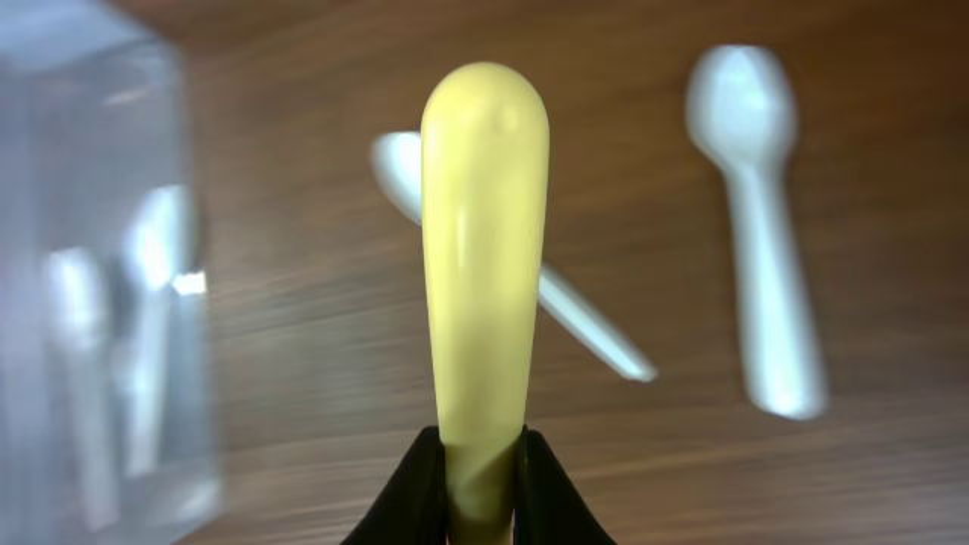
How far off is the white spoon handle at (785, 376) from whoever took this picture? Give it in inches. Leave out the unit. 8.2
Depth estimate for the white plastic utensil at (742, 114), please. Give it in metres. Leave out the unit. 0.222
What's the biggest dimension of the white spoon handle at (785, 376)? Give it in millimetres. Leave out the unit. 106
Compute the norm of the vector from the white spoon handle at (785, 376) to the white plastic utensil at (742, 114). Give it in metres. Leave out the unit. 0.118
